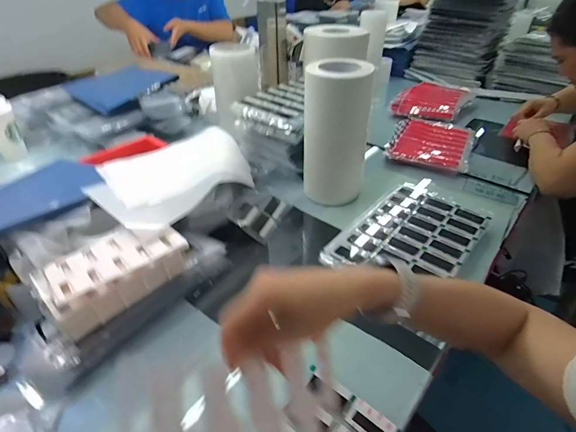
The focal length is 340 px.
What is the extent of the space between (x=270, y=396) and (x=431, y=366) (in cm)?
29.5

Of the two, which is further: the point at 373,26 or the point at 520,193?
the point at 373,26

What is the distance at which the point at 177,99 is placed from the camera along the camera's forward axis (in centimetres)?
93.2

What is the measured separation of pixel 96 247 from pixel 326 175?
0.479m

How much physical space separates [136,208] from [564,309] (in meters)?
1.469

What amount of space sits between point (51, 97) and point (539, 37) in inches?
76.79

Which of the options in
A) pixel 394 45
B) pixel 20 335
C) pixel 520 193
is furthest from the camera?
pixel 394 45

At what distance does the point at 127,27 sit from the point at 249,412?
1691mm

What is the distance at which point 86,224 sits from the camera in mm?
567

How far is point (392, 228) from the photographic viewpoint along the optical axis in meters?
0.660

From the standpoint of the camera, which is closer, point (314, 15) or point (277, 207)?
point (277, 207)

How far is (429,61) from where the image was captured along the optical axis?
4.854 ft

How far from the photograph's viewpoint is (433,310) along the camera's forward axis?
31.8 centimetres

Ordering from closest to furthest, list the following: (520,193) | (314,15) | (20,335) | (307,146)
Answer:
(20,335) < (307,146) < (520,193) < (314,15)

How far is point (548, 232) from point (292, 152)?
2.776ft

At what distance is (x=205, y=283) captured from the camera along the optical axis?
0.579 metres

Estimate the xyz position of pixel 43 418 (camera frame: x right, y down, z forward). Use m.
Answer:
(-0.299, 0.248, 0.421)

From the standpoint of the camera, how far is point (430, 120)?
3.554 ft

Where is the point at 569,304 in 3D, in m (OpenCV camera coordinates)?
(1.005, 0.315, 1.227)

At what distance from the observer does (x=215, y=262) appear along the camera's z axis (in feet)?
1.955

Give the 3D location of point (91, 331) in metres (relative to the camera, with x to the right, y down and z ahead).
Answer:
(-0.264, 0.154, 0.460)

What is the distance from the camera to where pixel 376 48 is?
130.6cm

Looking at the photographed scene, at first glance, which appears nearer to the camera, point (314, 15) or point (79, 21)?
point (314, 15)
